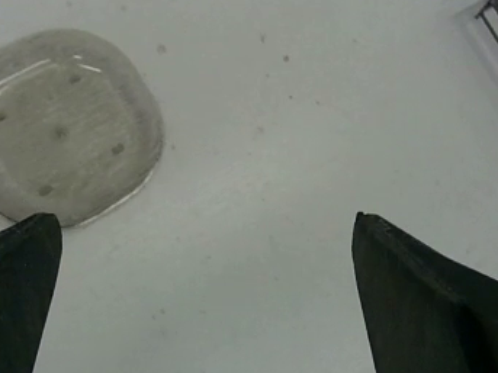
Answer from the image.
(1) Which way should the camera pan to push the glossy grey-brown rounded plate @ (55, 129) out of the frame as quickly as possible: left or right?
Solution: right
(2) To tow the glossy grey-brown rounded plate @ (55, 129) toward the nearer side edge of the picture, do you pull it left?
Solution: yes
